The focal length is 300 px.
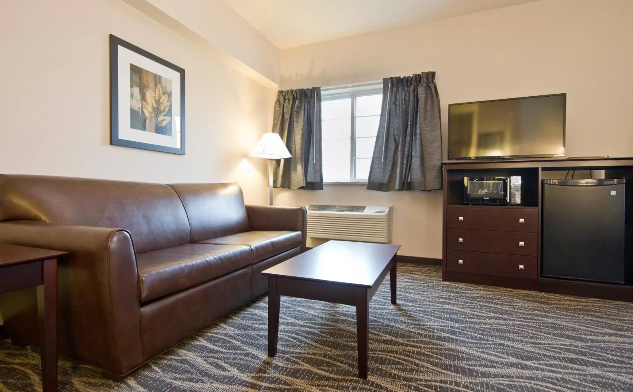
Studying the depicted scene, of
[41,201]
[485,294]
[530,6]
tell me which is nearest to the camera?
[41,201]

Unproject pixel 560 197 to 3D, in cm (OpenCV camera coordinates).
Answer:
(188, 1, 235)

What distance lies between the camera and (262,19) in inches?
125

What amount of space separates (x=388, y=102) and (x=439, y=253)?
1700mm

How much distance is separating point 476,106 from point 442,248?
1.34m

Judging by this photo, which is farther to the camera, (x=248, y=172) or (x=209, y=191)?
(x=248, y=172)

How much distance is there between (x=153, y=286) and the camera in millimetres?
1300

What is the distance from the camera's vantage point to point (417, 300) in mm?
2186

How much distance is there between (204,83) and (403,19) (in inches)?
84.4

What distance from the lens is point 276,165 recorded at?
3.78 metres

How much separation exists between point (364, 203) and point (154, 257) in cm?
237

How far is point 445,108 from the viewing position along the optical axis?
3.14 m

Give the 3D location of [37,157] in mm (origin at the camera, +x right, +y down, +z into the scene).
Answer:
(-1552, -214, 1692)

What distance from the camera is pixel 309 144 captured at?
364 centimetres

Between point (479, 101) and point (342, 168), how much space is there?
1.57 metres

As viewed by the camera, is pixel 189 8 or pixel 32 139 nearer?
pixel 32 139

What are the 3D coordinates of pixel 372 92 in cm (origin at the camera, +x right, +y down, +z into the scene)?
(65, -120, 352)

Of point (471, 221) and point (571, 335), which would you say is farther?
point (471, 221)

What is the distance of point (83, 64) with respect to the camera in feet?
6.19

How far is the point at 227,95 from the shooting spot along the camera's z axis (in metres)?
3.19

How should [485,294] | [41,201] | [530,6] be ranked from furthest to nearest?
[530,6] → [485,294] → [41,201]

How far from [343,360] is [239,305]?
2.58 ft

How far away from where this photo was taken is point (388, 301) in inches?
84.5
